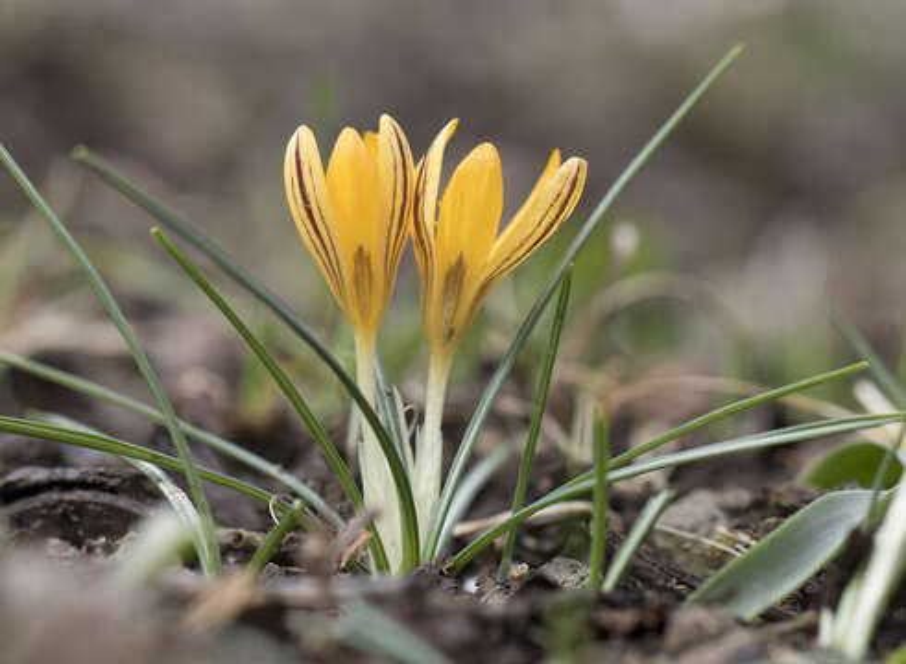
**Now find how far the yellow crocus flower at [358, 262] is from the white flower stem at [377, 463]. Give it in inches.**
Somewhere around 1.5 in.

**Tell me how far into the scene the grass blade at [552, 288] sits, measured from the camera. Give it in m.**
Depth: 0.244 m.

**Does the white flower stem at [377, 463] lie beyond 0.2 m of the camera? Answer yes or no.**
Yes.

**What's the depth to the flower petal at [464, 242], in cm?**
Estimated at 24.7 cm.

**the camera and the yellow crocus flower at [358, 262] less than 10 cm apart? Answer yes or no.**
No.

